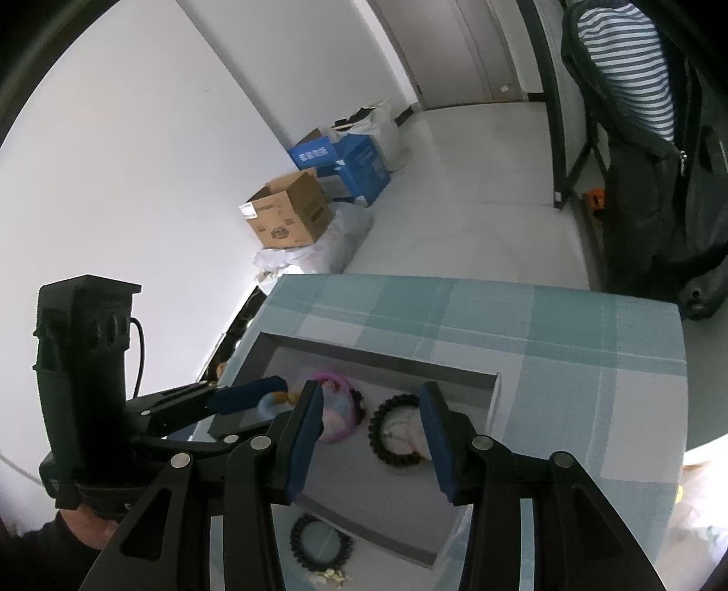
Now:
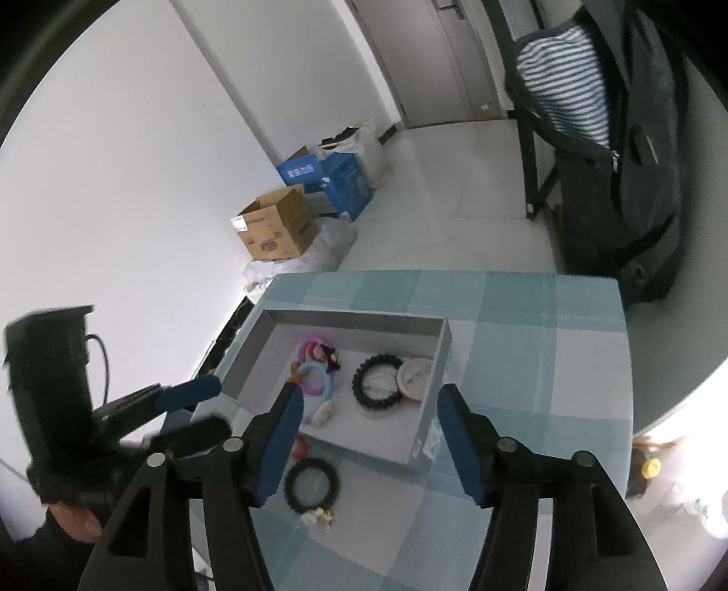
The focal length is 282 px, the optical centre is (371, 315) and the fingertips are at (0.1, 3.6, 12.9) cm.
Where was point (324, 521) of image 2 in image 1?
[334, 582]
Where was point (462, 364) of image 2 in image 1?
[506, 411]
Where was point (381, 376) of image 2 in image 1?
[404, 421]
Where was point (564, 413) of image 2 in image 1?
[616, 476]
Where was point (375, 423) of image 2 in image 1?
[394, 484]
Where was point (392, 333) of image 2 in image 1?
[424, 377]
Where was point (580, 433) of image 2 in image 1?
[629, 497]
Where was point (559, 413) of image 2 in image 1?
[610, 477]
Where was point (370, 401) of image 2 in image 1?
[390, 455]
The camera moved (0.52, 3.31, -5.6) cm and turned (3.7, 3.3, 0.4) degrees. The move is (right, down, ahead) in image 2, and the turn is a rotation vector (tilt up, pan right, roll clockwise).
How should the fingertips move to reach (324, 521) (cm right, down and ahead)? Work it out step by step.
Same point in image 1: (334, 582)
Lens distortion: too large to triangulate
Estimated depth ~ 16.6 cm
Right of the camera ~ -3.5 cm
Down from the camera ~ 15.3 cm
From the fingertips = (right, down, depth) - fingertips = (-3.5, 15.3, 16.6) - (0.1, 3.6, 12.9) = (-3.6, 11.7, 3.7) cm
Would the fingertips close on that exact spot? no
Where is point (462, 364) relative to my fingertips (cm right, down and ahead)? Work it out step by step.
Same point in image 1: (506, 411)
Lens distortion: too large to triangulate
Estimated depth ~ 21.8 cm
Right of the camera ~ 7.4 cm
Down from the camera ~ 4.0 cm
From the fingertips = (right, down, depth) - fingertips = (7.4, 4.0, 21.8) - (0.1, 3.6, 12.9) = (7.3, 0.4, 8.9) cm
Would the fingertips close on that exact spot? no
